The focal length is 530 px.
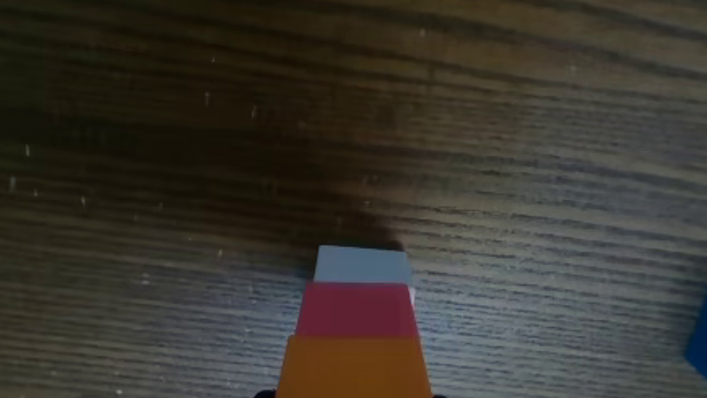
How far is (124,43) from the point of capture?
0.14 m

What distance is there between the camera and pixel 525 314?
0.16 m

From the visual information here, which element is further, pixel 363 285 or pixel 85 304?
pixel 85 304

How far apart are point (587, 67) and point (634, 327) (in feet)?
0.27

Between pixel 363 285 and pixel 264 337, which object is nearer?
pixel 363 285

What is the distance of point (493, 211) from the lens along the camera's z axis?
15.3 cm

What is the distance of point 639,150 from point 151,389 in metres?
0.17

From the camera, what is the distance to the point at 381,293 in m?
0.12

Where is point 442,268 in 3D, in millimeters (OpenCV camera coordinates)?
(27, 21, 157)

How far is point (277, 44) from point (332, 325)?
0.08 m

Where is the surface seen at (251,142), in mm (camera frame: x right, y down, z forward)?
(-28, -16, 148)

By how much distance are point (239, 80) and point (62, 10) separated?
0.05m

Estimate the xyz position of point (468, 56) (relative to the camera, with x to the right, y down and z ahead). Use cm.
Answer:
(3.1, -3.8, 14.2)

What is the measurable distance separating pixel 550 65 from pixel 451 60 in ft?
0.09

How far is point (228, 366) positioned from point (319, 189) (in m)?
0.07

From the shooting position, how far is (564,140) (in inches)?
5.83

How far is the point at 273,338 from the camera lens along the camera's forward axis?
16.3cm

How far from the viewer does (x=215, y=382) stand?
0.17m

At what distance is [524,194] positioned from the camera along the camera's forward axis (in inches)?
5.97

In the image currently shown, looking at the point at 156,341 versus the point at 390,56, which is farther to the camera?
the point at 156,341

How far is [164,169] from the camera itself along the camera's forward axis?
0.491ft
